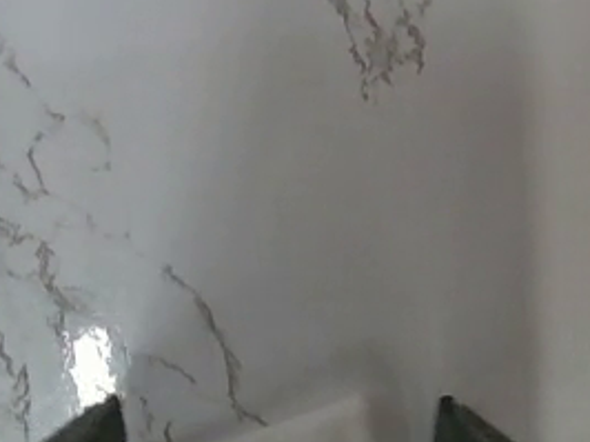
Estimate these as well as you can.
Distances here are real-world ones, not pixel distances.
Q: what is distance between point (509, 163) and point (56, 238)
A: approximately 3 in
Q: Estimate the true distance between point (9, 434) and point (205, 183).
A: approximately 2 in
Q: Now find how far point (60, 392) is from point (185, 87).
A: approximately 2 in
Q: Check whether the distance from the camera to point (395, 196) is below 8.7 in.
A: yes
Q: depth from camera for point (9, 434)
A: approximately 6 in
